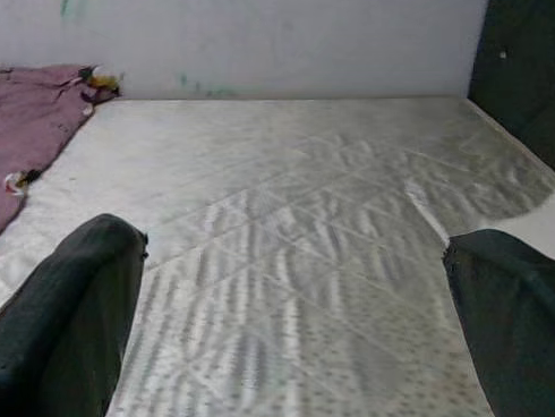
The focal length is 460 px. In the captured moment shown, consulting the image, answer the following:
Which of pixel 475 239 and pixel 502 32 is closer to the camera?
pixel 475 239

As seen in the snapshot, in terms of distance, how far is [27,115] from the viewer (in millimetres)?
1193

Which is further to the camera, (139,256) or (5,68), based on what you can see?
(5,68)

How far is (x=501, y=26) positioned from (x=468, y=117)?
0.754 feet

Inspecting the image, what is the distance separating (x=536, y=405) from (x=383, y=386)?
502 millimetres

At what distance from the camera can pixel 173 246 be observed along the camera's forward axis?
760mm

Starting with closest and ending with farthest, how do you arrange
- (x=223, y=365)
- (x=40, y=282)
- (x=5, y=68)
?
1. (x=40, y=282)
2. (x=223, y=365)
3. (x=5, y=68)

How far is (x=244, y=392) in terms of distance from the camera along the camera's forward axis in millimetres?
523

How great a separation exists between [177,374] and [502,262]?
0.522 metres

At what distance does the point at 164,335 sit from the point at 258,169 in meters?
0.489

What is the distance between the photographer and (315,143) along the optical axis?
1.118m

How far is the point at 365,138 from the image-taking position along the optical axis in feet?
3.732

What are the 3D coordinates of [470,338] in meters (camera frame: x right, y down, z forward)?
(0.040, 0.027, 0.096)

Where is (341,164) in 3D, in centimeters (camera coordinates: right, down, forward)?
(13.9, -9.5, 102.5)

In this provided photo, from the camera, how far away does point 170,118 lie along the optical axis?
1.254m

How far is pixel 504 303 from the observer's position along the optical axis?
0.082 metres

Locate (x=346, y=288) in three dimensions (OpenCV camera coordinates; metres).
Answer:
(0.100, 0.118, 0.681)

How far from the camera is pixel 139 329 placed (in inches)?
23.70

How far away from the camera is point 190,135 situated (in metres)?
1.156

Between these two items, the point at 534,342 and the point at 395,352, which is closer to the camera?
the point at 534,342

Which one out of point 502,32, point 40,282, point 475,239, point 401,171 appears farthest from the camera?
point 502,32

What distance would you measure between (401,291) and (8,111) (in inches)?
43.09

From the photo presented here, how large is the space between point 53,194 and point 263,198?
1.370ft
